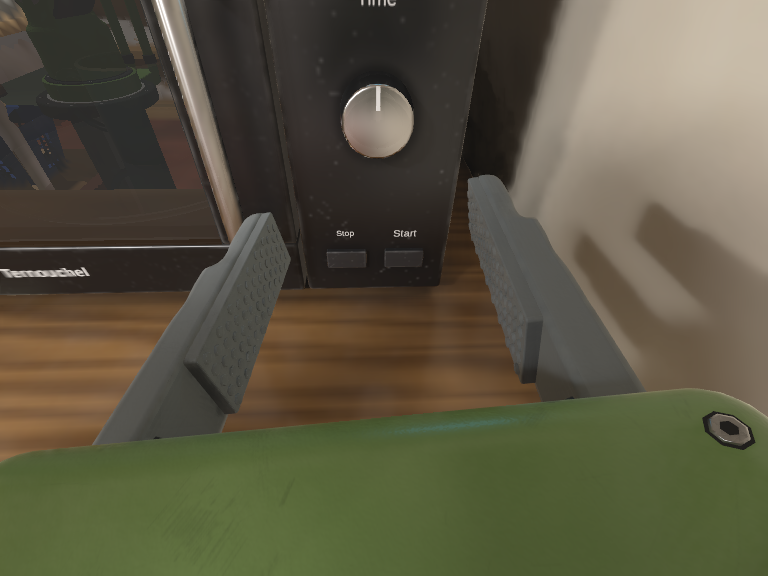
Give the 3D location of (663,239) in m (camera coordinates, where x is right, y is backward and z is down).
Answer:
(0.140, -0.186, -0.024)

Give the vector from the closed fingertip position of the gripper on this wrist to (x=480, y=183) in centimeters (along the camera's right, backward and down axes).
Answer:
(3.6, 2.1, -0.6)

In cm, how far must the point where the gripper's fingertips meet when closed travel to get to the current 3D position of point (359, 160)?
10.6

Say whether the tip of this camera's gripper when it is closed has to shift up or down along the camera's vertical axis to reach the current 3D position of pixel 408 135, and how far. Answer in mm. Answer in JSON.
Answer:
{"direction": "up", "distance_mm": 55}

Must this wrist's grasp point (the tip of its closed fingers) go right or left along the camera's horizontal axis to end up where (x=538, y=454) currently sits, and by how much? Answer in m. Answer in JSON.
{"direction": "right", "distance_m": 0.022}

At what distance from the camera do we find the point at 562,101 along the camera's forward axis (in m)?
0.277

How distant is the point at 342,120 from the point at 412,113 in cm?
3.7

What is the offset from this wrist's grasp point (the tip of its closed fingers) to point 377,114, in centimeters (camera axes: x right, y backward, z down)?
(0.1, -5.2, -6.3)

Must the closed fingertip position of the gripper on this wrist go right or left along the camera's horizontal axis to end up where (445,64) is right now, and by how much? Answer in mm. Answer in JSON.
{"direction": "right", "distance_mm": 38}

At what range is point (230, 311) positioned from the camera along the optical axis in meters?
0.098

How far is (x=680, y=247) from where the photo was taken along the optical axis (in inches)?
6.94

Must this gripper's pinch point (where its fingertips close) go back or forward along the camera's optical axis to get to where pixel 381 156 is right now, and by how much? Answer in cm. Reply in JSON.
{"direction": "forward", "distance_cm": 6.8}

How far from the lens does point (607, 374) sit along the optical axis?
61mm

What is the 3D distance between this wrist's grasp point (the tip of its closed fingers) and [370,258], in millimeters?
146

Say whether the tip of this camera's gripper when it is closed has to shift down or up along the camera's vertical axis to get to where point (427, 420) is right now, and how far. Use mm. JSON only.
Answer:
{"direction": "down", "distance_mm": 46}

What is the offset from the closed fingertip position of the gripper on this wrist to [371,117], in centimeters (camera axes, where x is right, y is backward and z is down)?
(-0.2, -5.3, -6.2)

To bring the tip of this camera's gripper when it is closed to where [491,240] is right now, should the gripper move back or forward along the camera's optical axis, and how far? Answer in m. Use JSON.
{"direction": "back", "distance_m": 0.044}

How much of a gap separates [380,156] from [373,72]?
42mm

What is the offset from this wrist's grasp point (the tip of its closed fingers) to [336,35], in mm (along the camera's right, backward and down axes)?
(-20, -46, -101)
